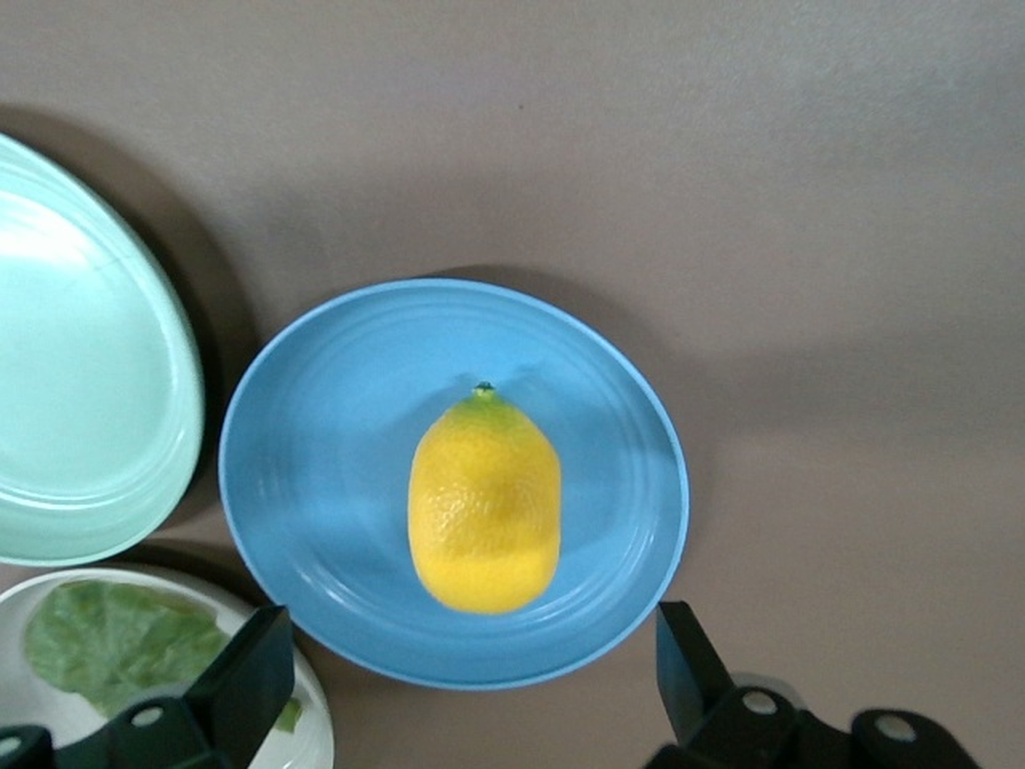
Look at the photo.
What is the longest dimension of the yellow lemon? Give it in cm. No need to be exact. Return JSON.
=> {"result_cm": 9}
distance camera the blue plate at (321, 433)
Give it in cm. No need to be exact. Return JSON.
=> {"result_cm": 27}
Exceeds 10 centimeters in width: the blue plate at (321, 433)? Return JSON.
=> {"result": true}
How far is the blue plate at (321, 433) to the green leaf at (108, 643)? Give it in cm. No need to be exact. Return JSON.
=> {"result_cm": 18}
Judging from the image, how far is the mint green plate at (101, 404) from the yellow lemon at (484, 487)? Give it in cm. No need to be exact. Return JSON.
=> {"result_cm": 19}
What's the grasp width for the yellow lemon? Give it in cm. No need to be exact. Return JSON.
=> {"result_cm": 6}
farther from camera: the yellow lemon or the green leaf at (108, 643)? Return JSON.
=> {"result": "green leaf"}
